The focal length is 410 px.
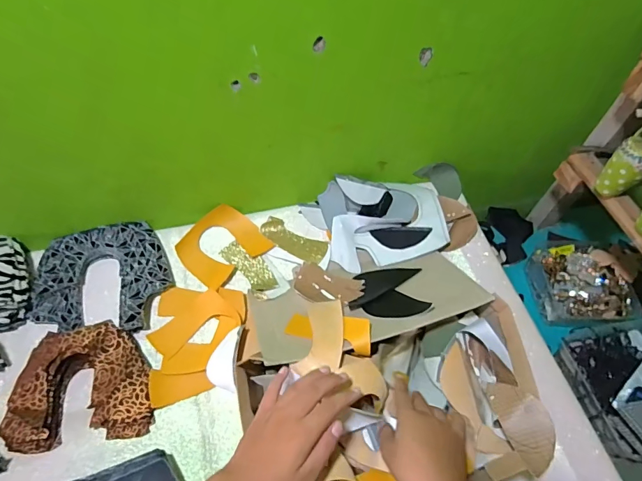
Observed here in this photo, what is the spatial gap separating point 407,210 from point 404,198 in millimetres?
26

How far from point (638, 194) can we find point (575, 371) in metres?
0.303

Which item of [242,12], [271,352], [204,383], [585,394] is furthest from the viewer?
[585,394]

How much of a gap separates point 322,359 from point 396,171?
393 millimetres

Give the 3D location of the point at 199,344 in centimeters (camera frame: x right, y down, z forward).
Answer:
(-17.9, 15.4, 60.1)

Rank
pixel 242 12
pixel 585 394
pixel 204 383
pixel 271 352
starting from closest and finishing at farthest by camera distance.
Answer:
pixel 242 12 → pixel 271 352 → pixel 204 383 → pixel 585 394

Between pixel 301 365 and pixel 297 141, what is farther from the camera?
pixel 297 141

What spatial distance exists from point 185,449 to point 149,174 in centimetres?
41.4

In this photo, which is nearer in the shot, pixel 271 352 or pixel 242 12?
pixel 242 12

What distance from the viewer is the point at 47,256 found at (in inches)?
25.11

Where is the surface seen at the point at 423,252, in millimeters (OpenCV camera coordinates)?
(170, 19, 674)

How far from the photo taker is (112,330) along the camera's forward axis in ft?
1.842

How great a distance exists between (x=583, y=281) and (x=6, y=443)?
930 millimetres

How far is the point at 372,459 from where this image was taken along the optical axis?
1.500 ft

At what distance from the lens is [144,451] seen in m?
0.516

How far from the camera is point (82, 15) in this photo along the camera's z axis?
0.435m

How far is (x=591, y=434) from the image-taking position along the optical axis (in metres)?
0.536

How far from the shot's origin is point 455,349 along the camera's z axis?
0.553 meters

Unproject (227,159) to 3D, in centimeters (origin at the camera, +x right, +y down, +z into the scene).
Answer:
(-14.7, -12.7, 63.5)

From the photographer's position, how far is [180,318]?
613 millimetres

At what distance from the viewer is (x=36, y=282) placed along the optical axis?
61.3cm

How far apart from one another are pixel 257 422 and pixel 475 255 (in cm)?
46.8
